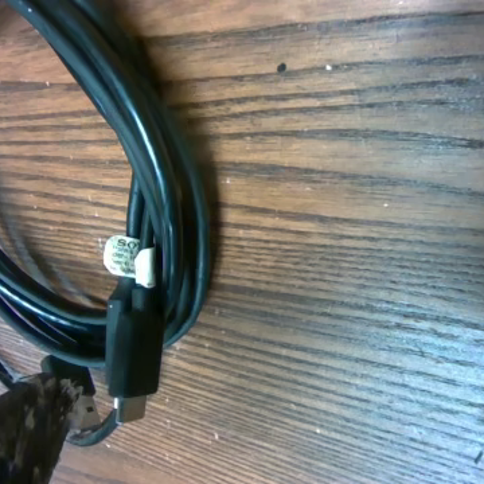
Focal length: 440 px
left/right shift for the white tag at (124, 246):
4.7 centimeters left
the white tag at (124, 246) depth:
12.1 centimeters
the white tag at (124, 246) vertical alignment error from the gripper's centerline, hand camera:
1.9 centimeters up
